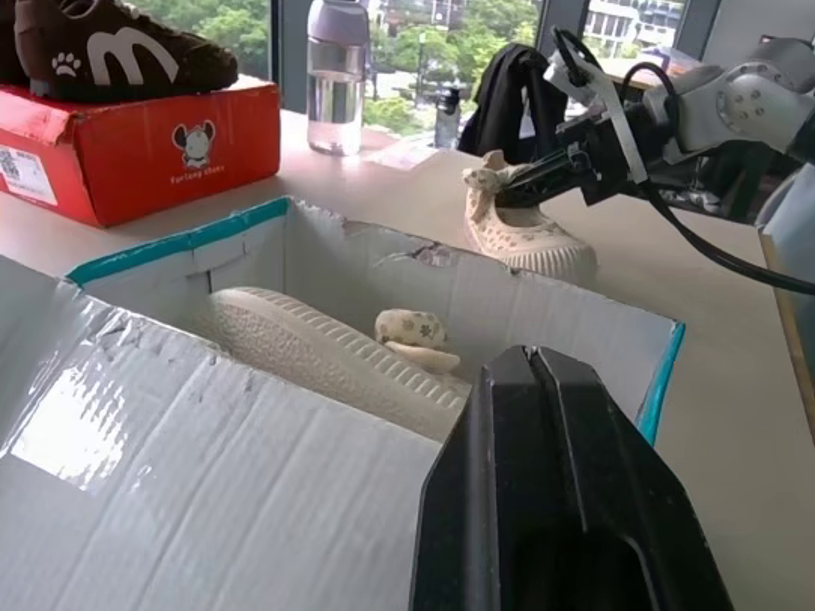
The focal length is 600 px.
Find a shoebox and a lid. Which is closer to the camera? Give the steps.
Shoebox: at (109, 164), depth ≈ 41.5 cm
Lid: at (339, 21), depth ≈ 60.9 cm
Comparison: 41.5 < 60.9
Answer: shoebox
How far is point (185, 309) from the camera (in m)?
0.248
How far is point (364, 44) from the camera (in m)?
0.630
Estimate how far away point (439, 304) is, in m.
0.279
